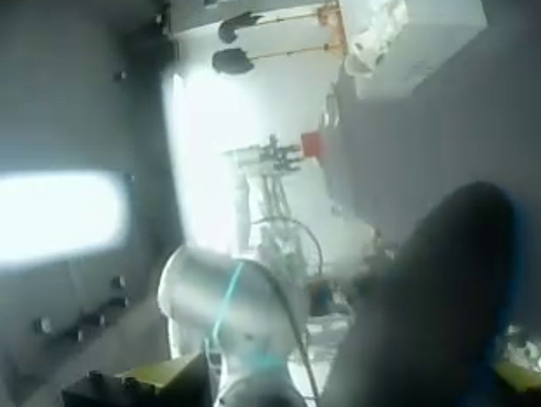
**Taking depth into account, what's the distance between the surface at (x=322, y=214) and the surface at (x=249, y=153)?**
Around 285 cm, point to point.

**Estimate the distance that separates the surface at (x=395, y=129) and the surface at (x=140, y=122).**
It's about 497 cm.

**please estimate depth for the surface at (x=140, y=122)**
Around 513 cm.

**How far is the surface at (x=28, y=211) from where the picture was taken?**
Roughly 209 cm from the viewpoint.

